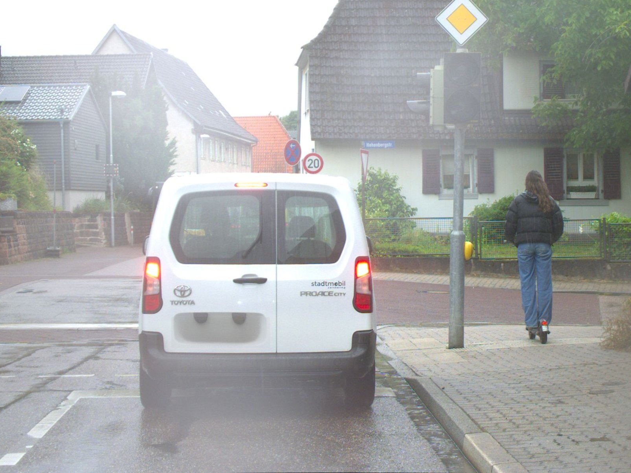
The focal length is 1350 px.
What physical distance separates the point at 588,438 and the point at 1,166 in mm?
34126

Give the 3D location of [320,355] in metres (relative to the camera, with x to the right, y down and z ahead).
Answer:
(0.04, 0.85, 9.74)

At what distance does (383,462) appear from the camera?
9.60m

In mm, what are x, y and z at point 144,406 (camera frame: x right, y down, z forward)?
(-1233, 1213, 9751)

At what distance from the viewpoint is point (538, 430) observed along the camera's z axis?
8.68 m

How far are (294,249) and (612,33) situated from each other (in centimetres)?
2231

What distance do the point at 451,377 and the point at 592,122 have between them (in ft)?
84.8

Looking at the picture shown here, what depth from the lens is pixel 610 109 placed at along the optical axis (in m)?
35.1

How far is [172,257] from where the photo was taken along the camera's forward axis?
9.74m

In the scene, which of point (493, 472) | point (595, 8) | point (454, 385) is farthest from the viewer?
point (595, 8)

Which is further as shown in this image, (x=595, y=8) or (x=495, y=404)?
(x=595, y=8)

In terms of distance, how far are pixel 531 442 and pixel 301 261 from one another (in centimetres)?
230

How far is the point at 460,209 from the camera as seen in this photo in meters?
38.5

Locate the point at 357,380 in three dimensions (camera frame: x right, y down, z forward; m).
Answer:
(0.30, 1.03, 9.72)

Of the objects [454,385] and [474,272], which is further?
[474,272]

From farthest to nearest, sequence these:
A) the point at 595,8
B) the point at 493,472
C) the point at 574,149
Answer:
the point at 574,149, the point at 595,8, the point at 493,472

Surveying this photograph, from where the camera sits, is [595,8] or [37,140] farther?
[37,140]

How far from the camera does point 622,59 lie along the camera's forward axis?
30770 mm

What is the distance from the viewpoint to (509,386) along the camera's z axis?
1078 cm

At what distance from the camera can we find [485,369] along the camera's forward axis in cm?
1261

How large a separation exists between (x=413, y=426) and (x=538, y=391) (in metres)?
1.42

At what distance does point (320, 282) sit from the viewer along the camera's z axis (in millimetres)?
9729

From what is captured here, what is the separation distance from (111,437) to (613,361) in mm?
5115
